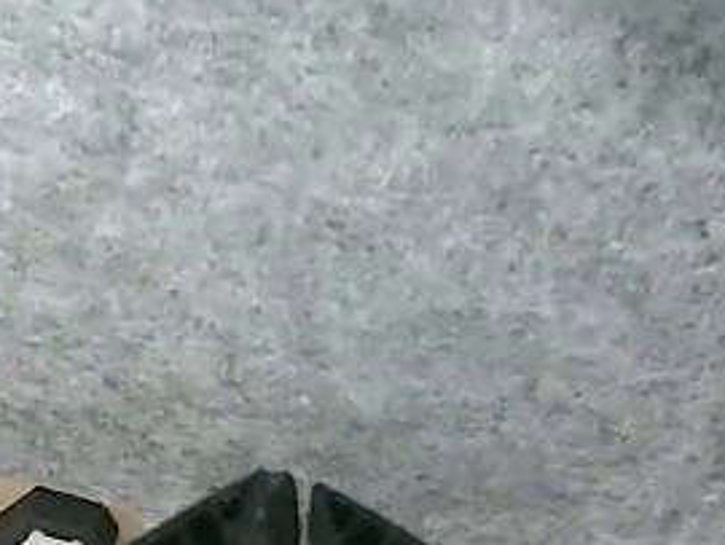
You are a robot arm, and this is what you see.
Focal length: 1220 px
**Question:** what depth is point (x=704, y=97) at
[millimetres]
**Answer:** 157 millimetres

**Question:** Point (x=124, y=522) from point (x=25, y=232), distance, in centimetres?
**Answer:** 6.8 centimetres

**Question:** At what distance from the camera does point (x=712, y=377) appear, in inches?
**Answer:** 7.3 inches

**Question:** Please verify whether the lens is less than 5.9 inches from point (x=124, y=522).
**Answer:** No

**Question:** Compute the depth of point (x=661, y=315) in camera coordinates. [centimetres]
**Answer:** 17.9 centimetres

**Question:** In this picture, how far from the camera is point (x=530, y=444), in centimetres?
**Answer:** 20.0 centimetres

